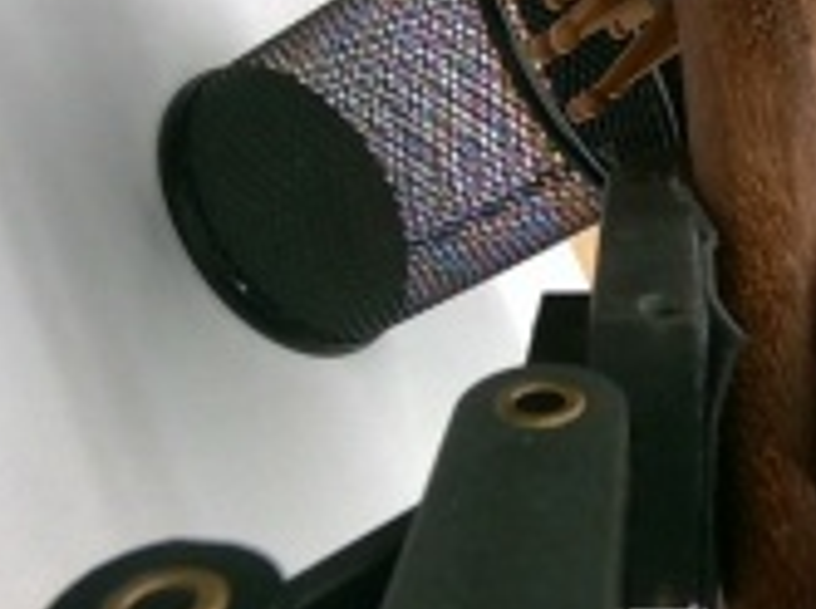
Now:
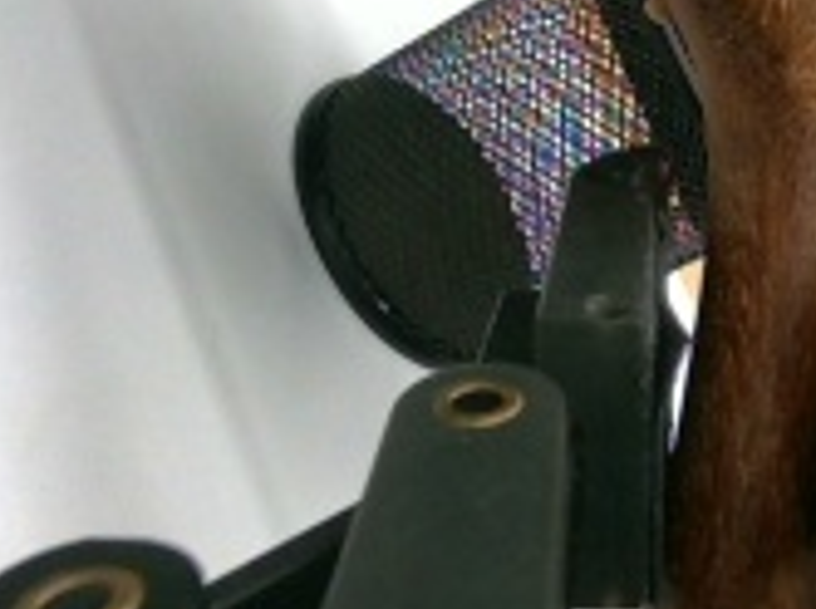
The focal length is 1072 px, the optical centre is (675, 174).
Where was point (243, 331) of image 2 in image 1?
[88, 309]
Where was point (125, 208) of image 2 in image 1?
out of view
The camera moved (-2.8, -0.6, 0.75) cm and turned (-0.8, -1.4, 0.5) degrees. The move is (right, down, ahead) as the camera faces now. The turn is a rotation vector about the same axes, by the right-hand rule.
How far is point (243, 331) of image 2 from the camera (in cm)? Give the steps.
In image 1: (88, 309)
Lens distortion: small
Without the rotation = (88, 309) rotated by (0.8, 1.4, -0.5) degrees = (124, 297)
Disparity in x = 124 - 243 = -119 px
Pixels from centre = 124 - 675 = -551 px
Depth = (focal length * move right - pixels from centre * move ahead) / disparity = (1072 * (-2.8) - (-551) * 0.75) / (-119) = (-3001.6 - (-413.25)) / (-119) = -2588.35 / (-119) = 21.8 cm
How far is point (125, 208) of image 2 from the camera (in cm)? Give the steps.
In image 1: out of view, so can't triangulate
Estimated depth: about 20.0 cm
